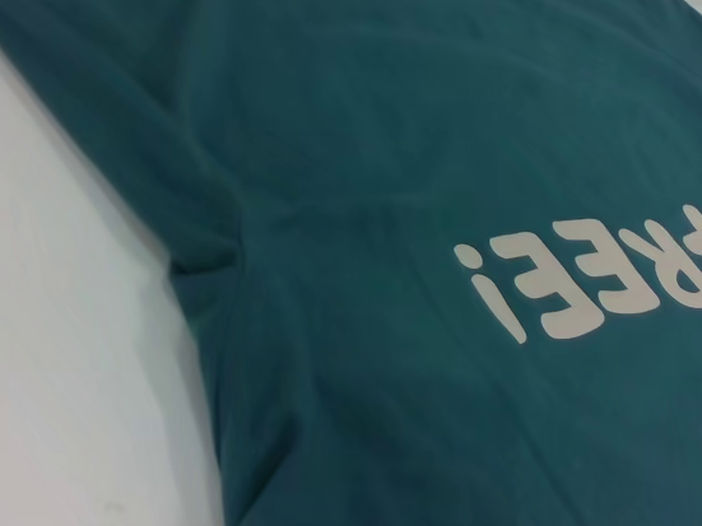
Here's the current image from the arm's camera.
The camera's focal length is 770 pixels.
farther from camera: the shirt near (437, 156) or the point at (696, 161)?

the point at (696, 161)

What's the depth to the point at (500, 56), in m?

0.445 meters

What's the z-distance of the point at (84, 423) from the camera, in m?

0.225 meters

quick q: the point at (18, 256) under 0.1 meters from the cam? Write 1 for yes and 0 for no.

0

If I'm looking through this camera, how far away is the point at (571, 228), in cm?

36.6 centimeters

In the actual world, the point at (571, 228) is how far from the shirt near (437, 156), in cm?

7.1 centimeters

